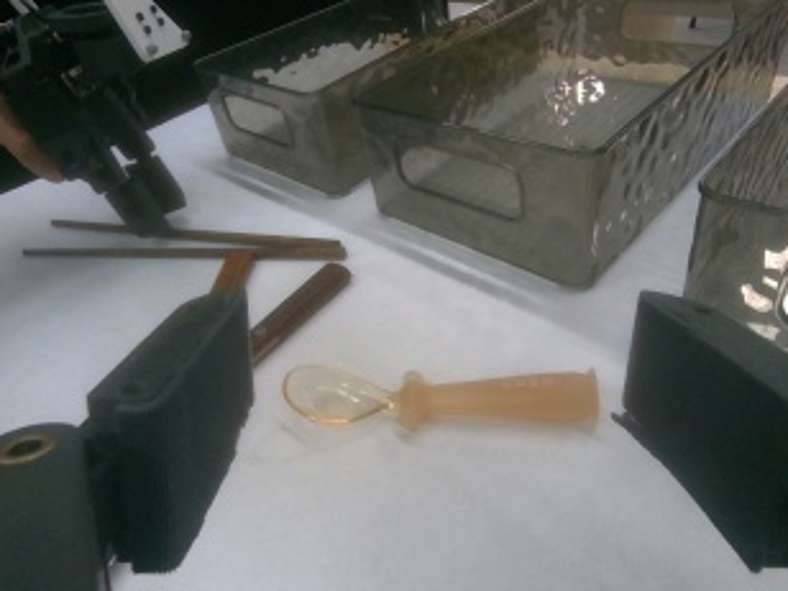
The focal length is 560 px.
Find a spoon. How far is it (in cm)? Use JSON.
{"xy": [331, 395], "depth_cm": 25.5}
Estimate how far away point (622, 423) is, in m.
0.215
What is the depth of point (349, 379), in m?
0.261
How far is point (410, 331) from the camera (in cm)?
27.7
